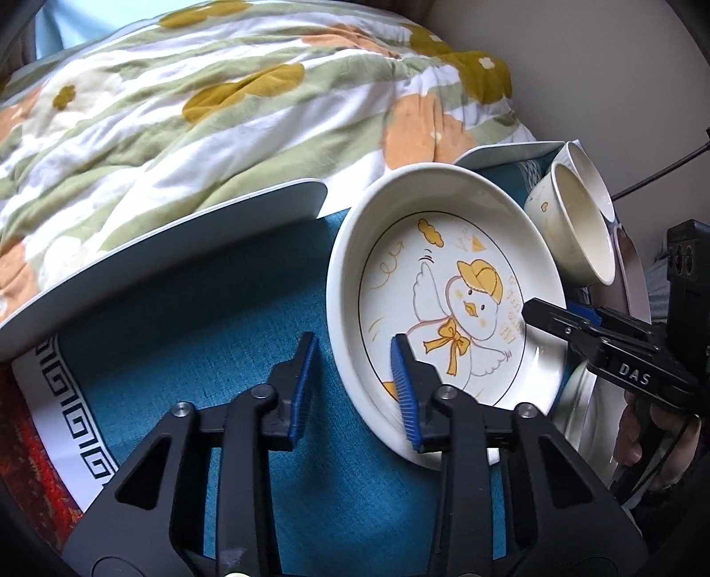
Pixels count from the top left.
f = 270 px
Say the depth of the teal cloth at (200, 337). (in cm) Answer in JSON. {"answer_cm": 10.6}
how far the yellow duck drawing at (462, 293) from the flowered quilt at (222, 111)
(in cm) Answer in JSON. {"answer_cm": 36.9}
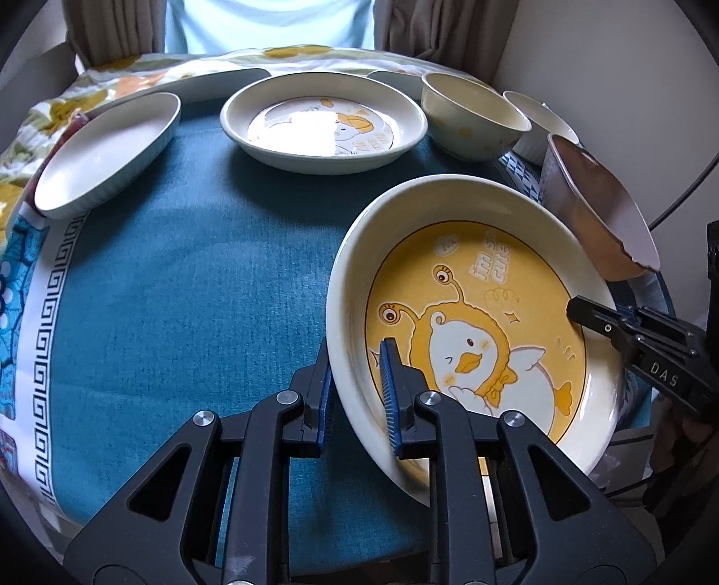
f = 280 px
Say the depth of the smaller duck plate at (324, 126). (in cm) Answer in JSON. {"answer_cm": 22.2}
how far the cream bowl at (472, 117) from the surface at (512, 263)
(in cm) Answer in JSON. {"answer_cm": 11.7}
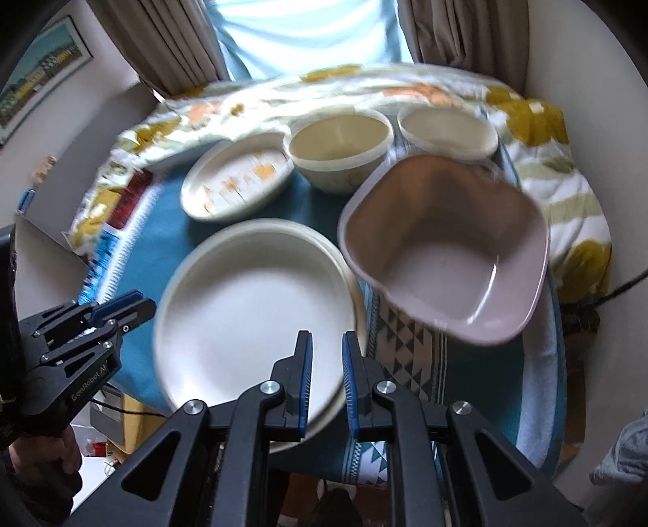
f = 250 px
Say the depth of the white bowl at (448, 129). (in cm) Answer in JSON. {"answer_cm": 23.7}
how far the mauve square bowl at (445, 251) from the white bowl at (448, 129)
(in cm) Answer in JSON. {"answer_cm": 16.6}
